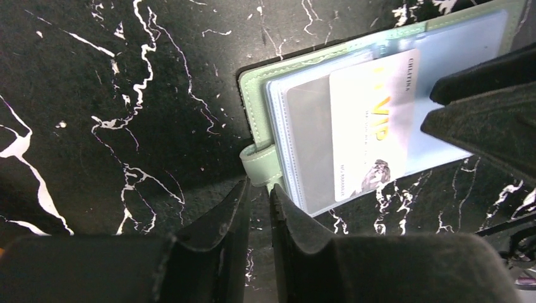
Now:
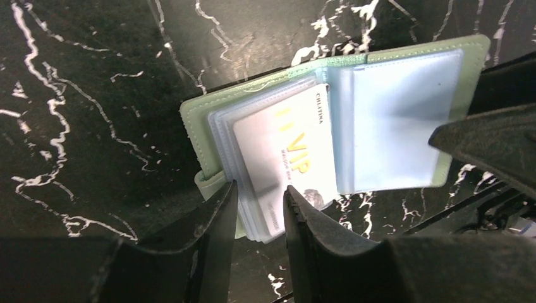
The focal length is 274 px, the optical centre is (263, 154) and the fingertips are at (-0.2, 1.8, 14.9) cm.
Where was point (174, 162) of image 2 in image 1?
[237, 128]
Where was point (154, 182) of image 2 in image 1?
[214, 146]
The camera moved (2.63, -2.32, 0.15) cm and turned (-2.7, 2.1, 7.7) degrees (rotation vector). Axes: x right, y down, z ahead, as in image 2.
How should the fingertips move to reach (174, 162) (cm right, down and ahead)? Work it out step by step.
Match in image 1: (237, 128)
Lens distortion: small
With the camera's turn undone = (237, 128) rotated by (2.7, -2.1, -7.7) degrees = (223, 119)
Parallax in x = 223 − 174 = 49 px
Pixels from centre = 223 − 263 = -40 px
Depth = (focal length × move right − pixels from centre × move ahead) ÷ parallax = (274 × 2.63 − (-40) × 0.15) ÷ 49 = (720.62 − (-6)) ÷ 49 = 726.62 ÷ 49 = 14.8 cm
Right of the camera = (x − centre x) × depth ÷ focal length = (174 − 263) × 14.8 ÷ 274 = -4.8 cm
Down from the camera = (y − centre y) × depth ÷ focal length = (162 − 154) × 14.8 ÷ 274 = 0.4 cm
Offset = (right, down, depth) − fingertips = (-4.8, 0.4, 14.8) − (-0.2, 1.8, 14.9) = (-4.6, -1.4, -0.1) cm
Would the fingertips close on that exact spot? maybe
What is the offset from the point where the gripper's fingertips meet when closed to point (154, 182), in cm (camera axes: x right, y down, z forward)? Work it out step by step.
Match in image 1: (214, 146)
Lens distortion: small
With the camera's turn undone = (214, 146) rotated by (2.7, -2.1, -7.7) degrees = (202, 140)
Parallax in x = 202 − 154 = 48 px
Pixels from centre = 202 − 263 = -61 px
Depth = (focal length × move right − pixels from centre × move ahead) ÷ parallax = (274 × 2.63 − (-61) × 0.15) ÷ 48 = (720.62 − (-9.15)) ÷ 48 = 729.77 ÷ 48 = 15.2 cm
Right of the camera = (x − centre x) × depth ÷ focal length = (154 − 263) × 15.2 ÷ 274 = -6.0 cm
Down from the camera = (y − centre y) × depth ÷ focal length = (182 − 154) × 15.2 ÷ 274 = 1.6 cm
Offset = (right, down, depth) − fingertips = (-6.0, 1.6, 15.2) − (-0.2, 1.8, 14.9) = (-5.8, -0.2, 0.3) cm
Would the fingertips close on that exact spot? no
